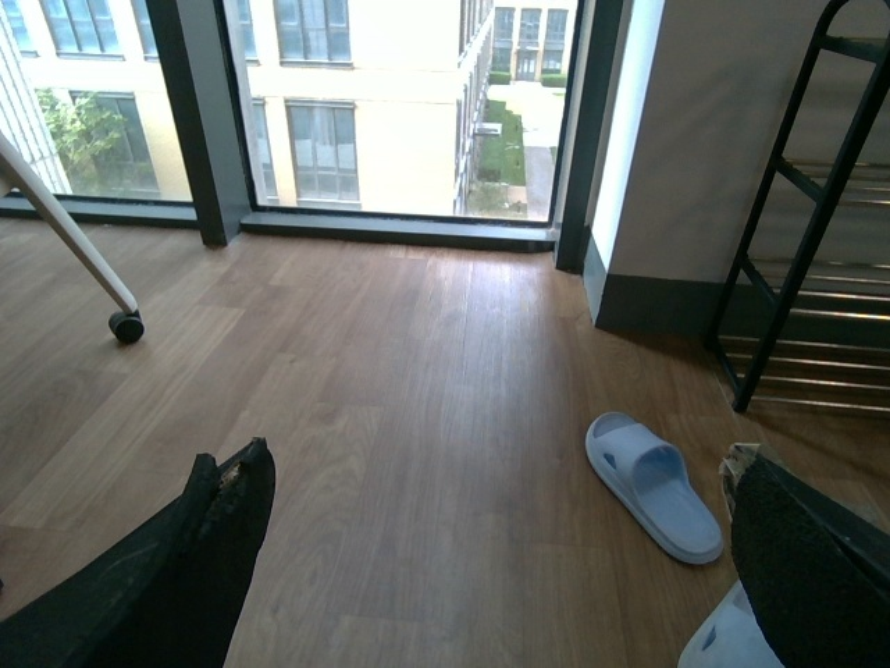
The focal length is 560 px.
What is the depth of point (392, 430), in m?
0.865
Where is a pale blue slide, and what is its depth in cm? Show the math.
Pixel: (641, 466)
Edge pixels: (599, 418), (718, 554)
Apparent size = √((718 − 599)² + (554 − 418)²) = 181 px
Physical size ≈ 23.6 cm
Distance = focal length × physical size / apparent size = 560 × 23.6 / 181 = 73.0 cm
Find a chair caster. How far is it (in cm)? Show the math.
Pixel: (125, 326)
Edge pixels: (121, 312), (132, 343)
Apparent size = √((132 − 121)² + (343 − 312)²) = 33 px
Physical size ≈ 6.3 cm
Distance = focal length × physical size / apparent size = 560 × 6.3 / 33 = 106.9 cm
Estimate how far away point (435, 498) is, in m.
0.756
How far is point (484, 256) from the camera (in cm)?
141.2
